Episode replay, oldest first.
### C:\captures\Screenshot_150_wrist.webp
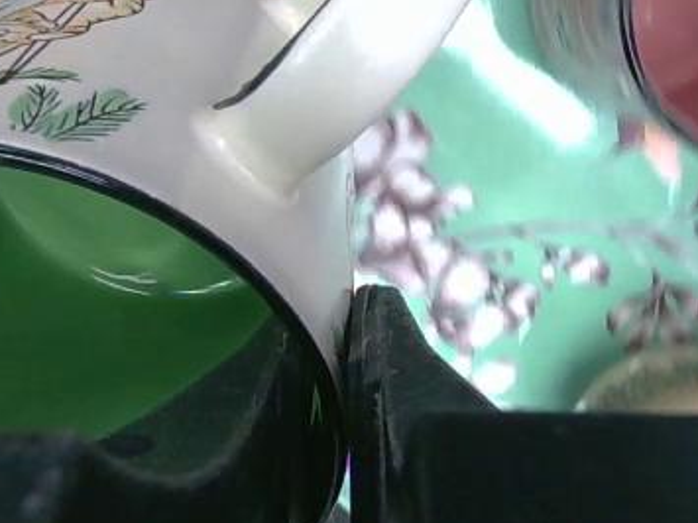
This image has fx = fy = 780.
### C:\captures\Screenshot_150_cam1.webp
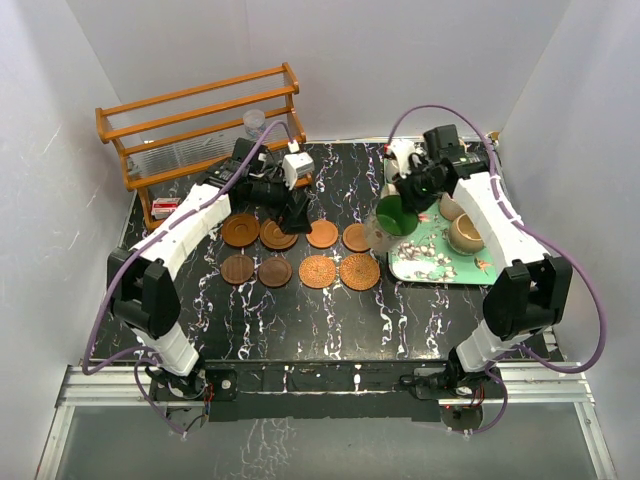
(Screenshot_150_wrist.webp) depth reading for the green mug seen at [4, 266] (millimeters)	176
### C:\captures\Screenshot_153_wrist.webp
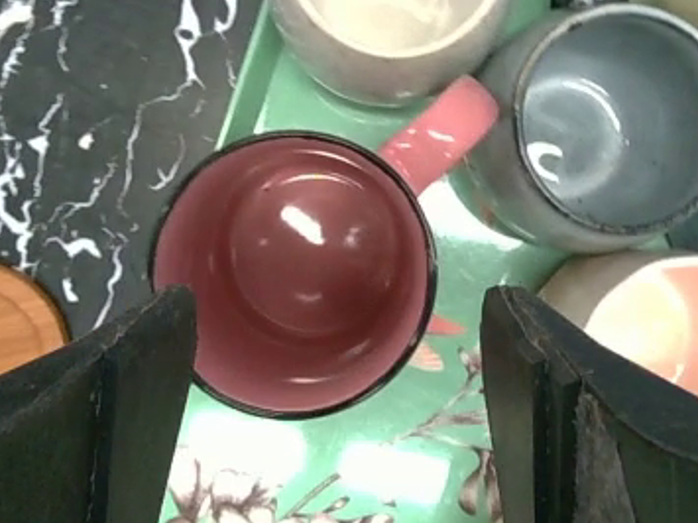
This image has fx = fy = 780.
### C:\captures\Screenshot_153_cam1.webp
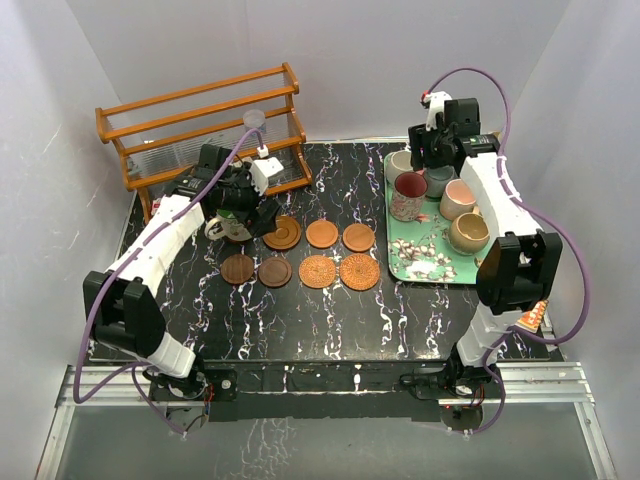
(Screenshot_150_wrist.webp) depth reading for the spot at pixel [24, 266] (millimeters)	180
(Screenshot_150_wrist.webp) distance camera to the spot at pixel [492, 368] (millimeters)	341
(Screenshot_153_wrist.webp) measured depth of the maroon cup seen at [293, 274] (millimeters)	260
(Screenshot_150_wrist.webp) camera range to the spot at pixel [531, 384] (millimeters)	344
